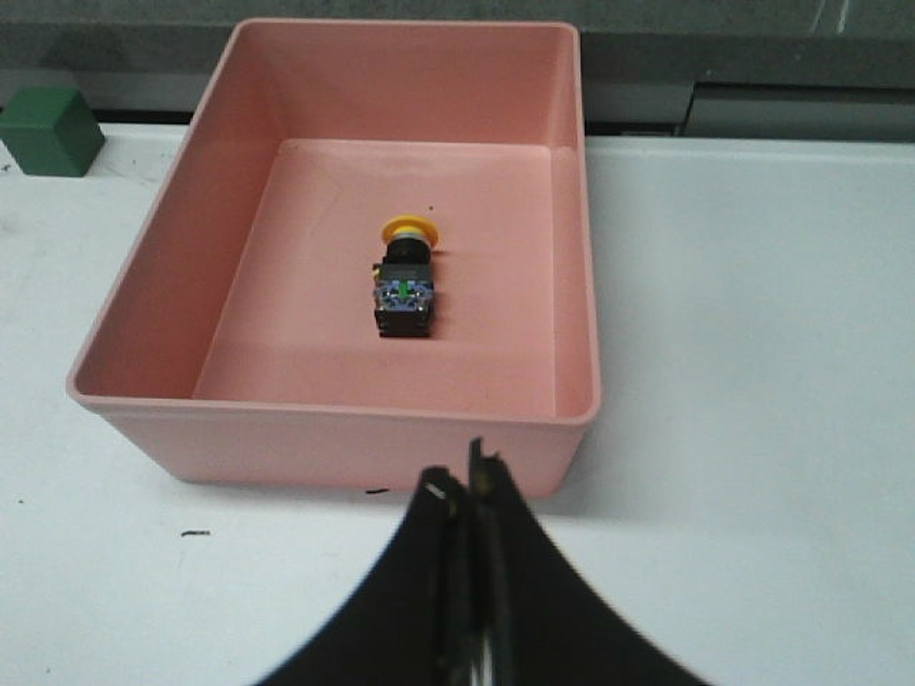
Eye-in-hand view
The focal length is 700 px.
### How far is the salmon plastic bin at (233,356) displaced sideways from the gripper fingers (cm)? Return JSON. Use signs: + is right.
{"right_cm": -14.5}

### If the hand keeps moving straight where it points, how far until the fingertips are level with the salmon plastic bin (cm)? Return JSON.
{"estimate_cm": 31.4}

